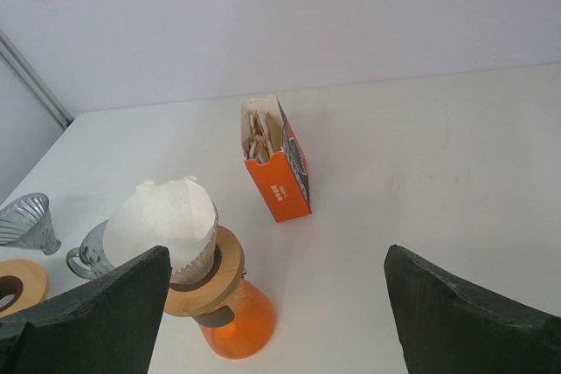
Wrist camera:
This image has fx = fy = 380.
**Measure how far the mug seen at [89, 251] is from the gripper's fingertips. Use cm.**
Something like 43 cm.

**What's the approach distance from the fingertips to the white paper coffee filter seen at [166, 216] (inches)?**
5 in along the approach axis.

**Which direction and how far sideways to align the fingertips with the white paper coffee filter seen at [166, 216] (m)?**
My estimate is 0.10 m to the left.

